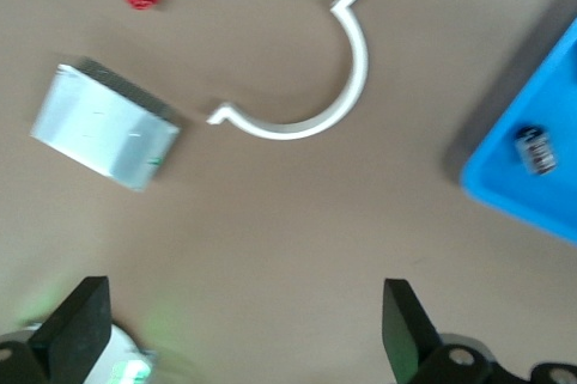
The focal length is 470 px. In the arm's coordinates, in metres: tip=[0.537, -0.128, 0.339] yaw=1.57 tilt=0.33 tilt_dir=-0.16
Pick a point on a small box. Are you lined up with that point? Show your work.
Small box: at (107, 128)
Where the gripper would land: (282, 53)
Error right in the picture ≈ -0.183 m
Error up in the picture ≈ -0.071 m
Picture right, in the arm's axes = (cos(yaw), sin(yaw)) = (cos(1.57), sin(1.57)) = (0.001, 1.000)
Picture up, in the arm's axes = (-sin(yaw), cos(yaw)) = (-1.000, 0.001)
Move = error right * picture right + error up * picture up = -0.183 * (0.001, 1.000) + (-0.071) * (-1.000, 0.001) = (0.071, -0.183) m
Goal = tip + move = (0.537, -0.128) + (0.071, -0.183) = (0.608, -0.311) m
Distance to move = sqrt(0.071^2 + (-0.183)^2) = 0.196 m
Lined up (within 0.02 m)? 0.196 >= 0.02, so no
